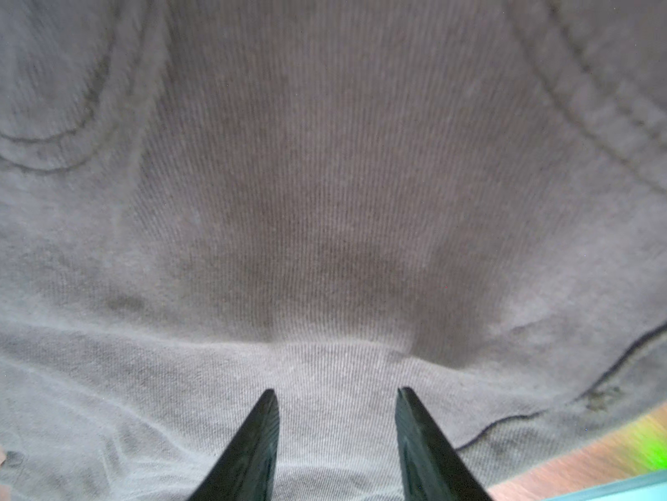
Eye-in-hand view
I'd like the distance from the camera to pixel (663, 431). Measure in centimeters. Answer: 10.5 centimeters
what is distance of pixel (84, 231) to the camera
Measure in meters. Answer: 0.095 meters
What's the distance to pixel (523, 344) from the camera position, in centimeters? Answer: 9.0 centimeters
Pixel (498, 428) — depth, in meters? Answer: 0.119 meters
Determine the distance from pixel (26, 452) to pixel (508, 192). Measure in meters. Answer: 0.363 meters
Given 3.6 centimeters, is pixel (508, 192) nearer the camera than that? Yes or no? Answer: no
